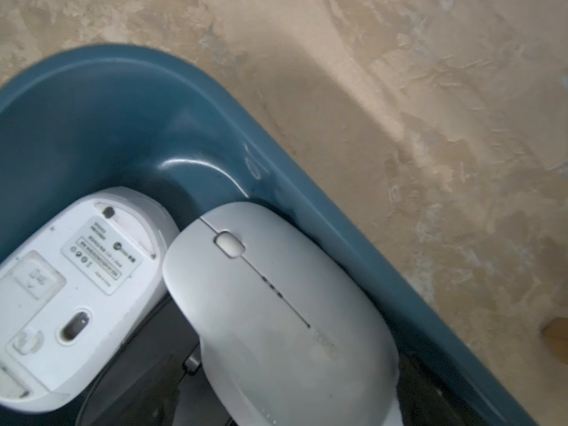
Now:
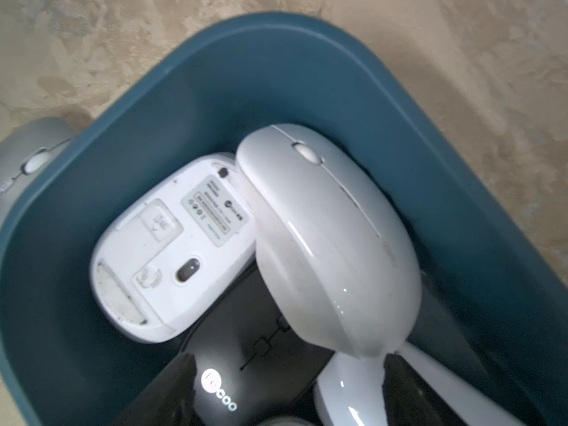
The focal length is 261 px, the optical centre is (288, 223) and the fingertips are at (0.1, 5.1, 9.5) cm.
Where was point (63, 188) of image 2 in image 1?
out of view
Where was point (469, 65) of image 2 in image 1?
[363, 73]
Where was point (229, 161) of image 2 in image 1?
[117, 199]
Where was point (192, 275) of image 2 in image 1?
[81, 331]
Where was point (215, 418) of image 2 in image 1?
out of view
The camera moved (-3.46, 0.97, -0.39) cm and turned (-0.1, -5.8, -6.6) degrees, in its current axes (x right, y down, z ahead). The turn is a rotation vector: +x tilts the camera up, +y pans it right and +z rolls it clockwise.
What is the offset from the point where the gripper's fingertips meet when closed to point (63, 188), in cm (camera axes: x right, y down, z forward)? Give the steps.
In image 1: out of view, so can't triangulate
Depth by eye: about 10.1 cm
Right of the camera = (x - centre x) * depth / focal length = (63 - 288) * 10.1 / 261 = -8.7 cm
Down from the camera = (y - centre y) * depth / focal length = (188 - 223) * 10.1 / 261 = -1.4 cm
From the fingertips = (right, down, depth) - fingertips = (-8.7, -1.4, 10.1) - (0.1, 5.1, 9.5) = (-8.8, -6.5, 0.6) cm
If I closed now, would that point be between the fingertips? no
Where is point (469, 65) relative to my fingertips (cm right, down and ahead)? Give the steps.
In image 1: (363, 73)
Lens distortion: small
Corrected for the turn = (363, 73) rotated by (0.1, 5.8, 6.6) degrees = (410, 78)
Parallax in x = 410 - 469 = -59 px
Pixels from centre = 410 - 288 = 122 px
Depth = (focal length * move right - pixels from centre * move ahead) / parallax = (261 * (-3.46) - 122 * (-0.39)) / (-59) = (-903.06 - (-47.58)) / (-59) = -855.48 / (-59) = 14.5 cm
Right of the camera: about 10.1 cm
Down from the camera: about -8.3 cm
From the fingertips = (right, down, depth) - fingertips = (10.1, -8.3, 14.5) - (0.1, 5.1, 9.5) = (10.0, -13.4, 5.0) cm
If I closed now, would that point be between the fingertips? no
